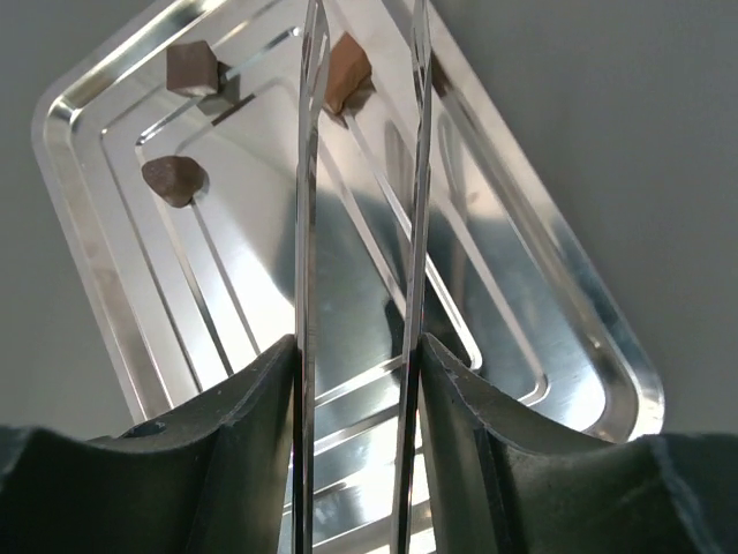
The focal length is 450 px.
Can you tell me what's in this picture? A gripper with two long, thin metal prongs is held over a shiny metal tray with a few small brown pieces on it, on a plain grey surface.
Ranking pixel (329, 371) and the tray at (577, 346) by distance from the camera, which comes out farther? pixel (329, 371)
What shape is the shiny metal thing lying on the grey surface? Rectangular with rounded corners
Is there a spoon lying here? No, there isn't.
How distant is pixel (108, 337) from the tray at (577, 346)? 10.3 inches
